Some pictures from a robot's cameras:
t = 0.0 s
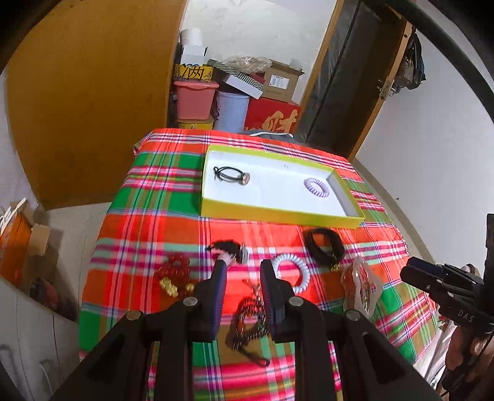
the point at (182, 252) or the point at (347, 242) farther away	The point at (347, 242).
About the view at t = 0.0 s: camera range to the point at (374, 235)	12.7 inches.
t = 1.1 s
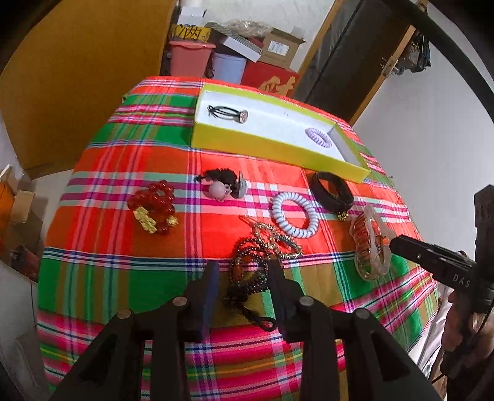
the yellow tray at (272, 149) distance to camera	8.6 inches.
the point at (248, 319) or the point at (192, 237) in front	The point at (248, 319).
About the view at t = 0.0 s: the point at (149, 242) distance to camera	8.1 inches.
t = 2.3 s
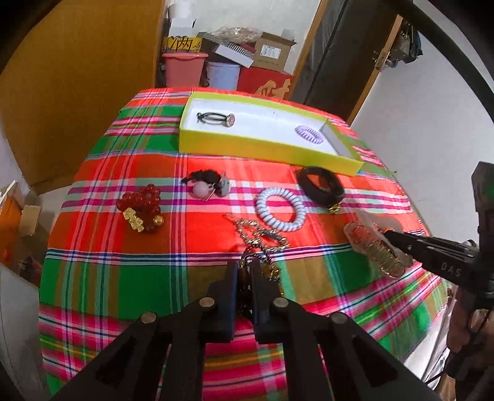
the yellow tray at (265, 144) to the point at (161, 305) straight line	8.0 inches.
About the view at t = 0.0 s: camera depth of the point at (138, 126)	22.8 inches.
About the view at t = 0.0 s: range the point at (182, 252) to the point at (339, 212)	11.3 inches.
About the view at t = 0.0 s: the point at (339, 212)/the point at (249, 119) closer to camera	The point at (339, 212).
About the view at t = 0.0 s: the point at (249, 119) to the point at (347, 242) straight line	40.4 inches.
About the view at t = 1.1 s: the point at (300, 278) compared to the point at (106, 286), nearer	The point at (106, 286).
